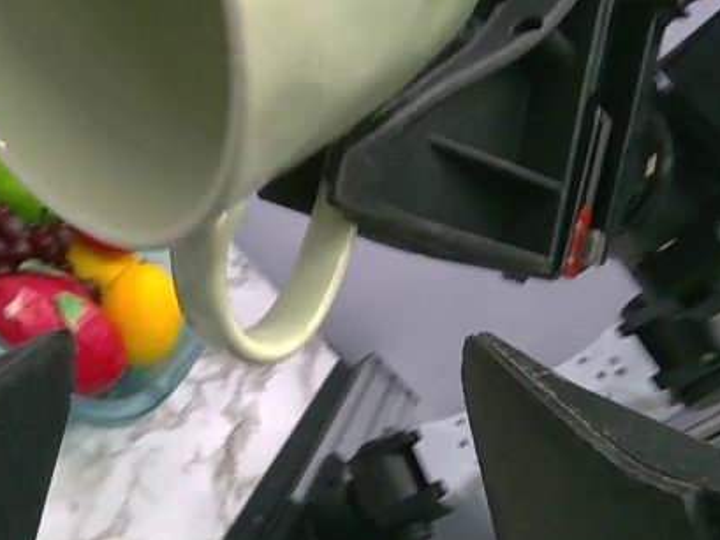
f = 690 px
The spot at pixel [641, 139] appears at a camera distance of 20.9 cm.
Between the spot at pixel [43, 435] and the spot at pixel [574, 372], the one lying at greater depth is the spot at pixel [574, 372].
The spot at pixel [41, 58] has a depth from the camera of 13.2 cm.
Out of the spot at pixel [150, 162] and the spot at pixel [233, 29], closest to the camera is the spot at pixel [233, 29].
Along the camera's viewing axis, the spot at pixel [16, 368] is 11.5 cm out.
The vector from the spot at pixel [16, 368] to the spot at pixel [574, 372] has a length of 50.4 cm.
